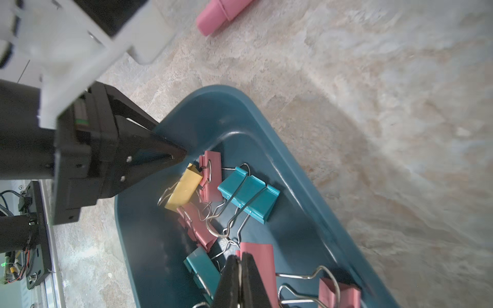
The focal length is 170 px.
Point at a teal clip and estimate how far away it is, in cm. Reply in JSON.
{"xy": [197, 262], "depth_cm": 17.3}
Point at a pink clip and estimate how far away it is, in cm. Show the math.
Pixel: (209, 161)
Edges: (203, 176), (221, 176)
Apparent size = 221 − 203 = 18 px
True size ≈ 2.0 cm
Distance from the camera = focal length × true size / apparent size = 170 × 2.0 / 18 = 18.9 cm
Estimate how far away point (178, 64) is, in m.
0.255
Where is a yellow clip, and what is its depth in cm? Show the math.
Pixel: (187, 184)
Edges: (165, 208), (198, 171)
Apparent size = √((198 − 165)² + (208 − 171)²) = 50 px
True size ≈ 5.4 cm
Distance from the camera = focal length × true size / apparent size = 170 × 5.4 / 50 = 18.4 cm
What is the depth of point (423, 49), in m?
0.138
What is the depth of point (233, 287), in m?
0.068
